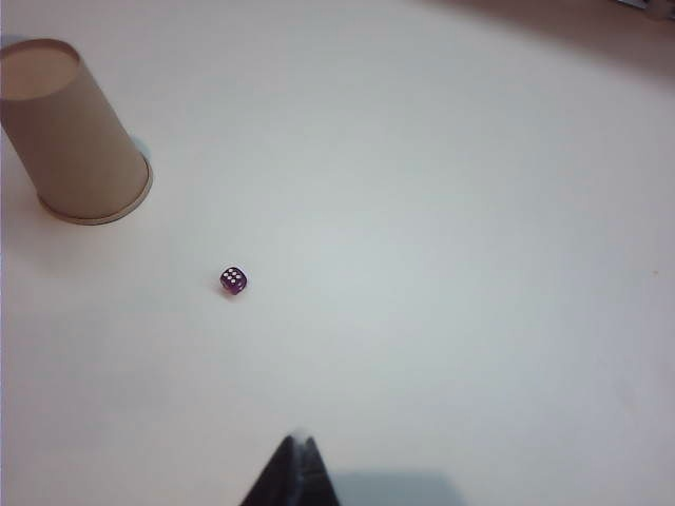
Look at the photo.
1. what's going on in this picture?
a gripper's dark tip is over a plain white surface with an upside-down brown cup and a small dark purple die on it.
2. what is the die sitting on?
a white surface
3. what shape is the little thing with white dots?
it's a small cube with rounded corners.
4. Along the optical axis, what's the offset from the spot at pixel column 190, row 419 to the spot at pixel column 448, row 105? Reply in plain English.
It's 14.3 cm farther away.
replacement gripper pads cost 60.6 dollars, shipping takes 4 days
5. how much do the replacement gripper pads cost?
they cost 60.6 dollars.
